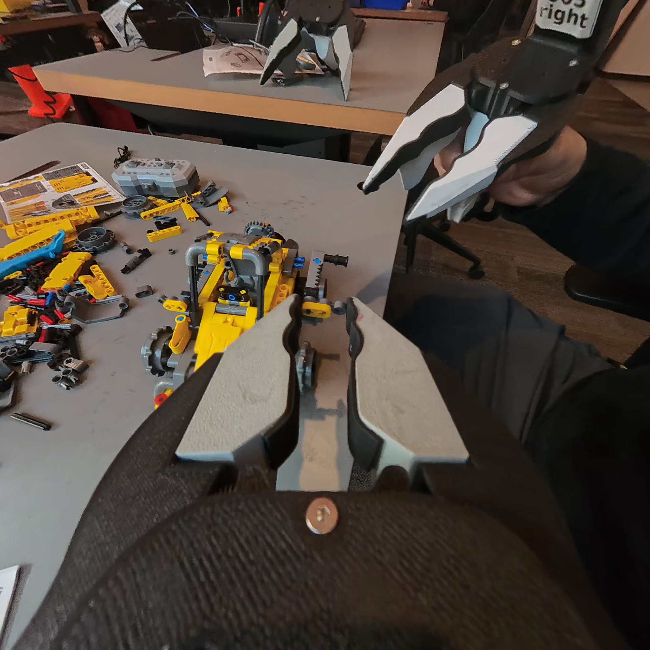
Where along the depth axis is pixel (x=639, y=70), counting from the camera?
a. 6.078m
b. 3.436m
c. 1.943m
b. 3.436m
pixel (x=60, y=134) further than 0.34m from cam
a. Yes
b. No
a. Yes
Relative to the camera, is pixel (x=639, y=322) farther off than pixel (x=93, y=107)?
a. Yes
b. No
b. No
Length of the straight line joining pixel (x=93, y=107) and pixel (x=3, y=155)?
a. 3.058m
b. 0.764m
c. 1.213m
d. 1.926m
d. 1.926m
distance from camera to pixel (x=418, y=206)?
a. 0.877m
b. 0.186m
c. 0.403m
b. 0.186m
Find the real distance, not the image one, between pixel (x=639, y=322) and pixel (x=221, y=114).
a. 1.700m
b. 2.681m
a. 1.700m
